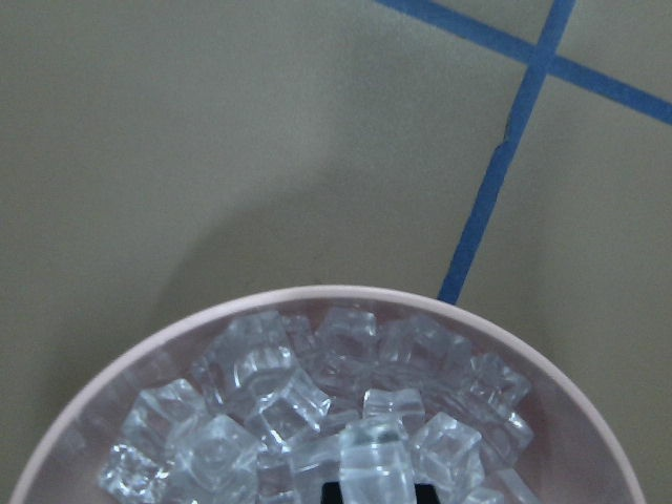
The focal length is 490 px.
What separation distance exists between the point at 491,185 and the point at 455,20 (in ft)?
0.27

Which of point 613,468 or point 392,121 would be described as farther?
point 392,121

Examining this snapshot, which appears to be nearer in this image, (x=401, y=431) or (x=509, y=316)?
(x=401, y=431)

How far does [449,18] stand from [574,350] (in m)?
0.17

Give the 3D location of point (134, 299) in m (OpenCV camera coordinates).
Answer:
(-0.098, 0.024, 0.234)

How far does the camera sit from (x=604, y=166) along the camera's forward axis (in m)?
0.24

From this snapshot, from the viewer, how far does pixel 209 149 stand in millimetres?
232

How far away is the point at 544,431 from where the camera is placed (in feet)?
0.60

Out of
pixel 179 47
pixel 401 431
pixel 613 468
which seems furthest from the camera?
pixel 179 47

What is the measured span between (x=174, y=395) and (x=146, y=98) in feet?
0.45

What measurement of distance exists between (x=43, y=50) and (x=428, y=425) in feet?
0.79

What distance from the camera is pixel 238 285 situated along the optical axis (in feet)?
0.77

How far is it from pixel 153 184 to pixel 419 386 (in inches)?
6.02

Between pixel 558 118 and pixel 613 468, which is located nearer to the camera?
pixel 613 468

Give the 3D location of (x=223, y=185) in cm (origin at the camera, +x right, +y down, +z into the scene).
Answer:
(-5.5, -3.1, 23.3)

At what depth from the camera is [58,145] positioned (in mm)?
230

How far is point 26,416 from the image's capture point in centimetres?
23.5

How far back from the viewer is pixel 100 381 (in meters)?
0.14

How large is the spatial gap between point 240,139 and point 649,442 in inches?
10.08

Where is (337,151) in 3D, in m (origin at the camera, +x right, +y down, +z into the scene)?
(0.000, -0.048, 0.234)

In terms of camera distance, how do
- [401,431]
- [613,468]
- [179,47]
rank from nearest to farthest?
[613,468]
[401,431]
[179,47]

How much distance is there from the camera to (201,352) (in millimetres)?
179

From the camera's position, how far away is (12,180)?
0.753ft
